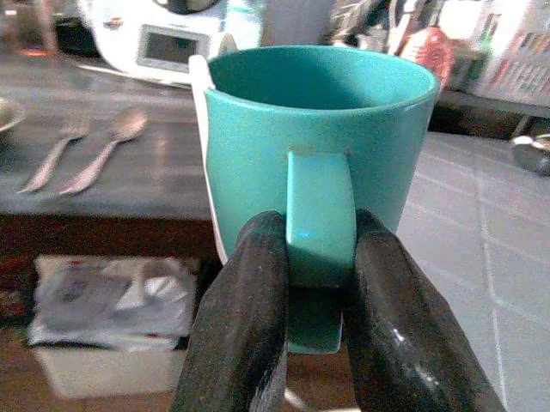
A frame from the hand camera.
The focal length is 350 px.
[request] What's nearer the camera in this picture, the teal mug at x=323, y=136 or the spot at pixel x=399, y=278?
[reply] The closer one is the spot at pixel x=399, y=278.
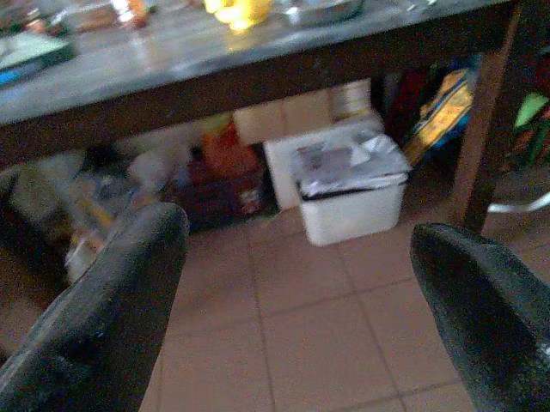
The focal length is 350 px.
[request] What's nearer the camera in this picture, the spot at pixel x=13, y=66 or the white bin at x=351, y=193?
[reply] The closer one is the spot at pixel x=13, y=66.
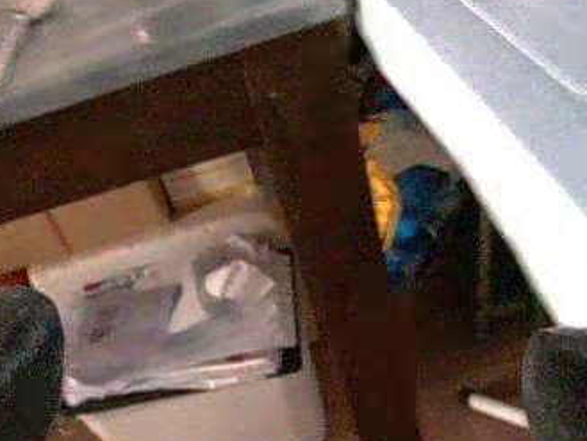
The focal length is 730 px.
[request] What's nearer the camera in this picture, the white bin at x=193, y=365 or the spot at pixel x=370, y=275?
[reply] The closer one is the spot at pixel x=370, y=275.
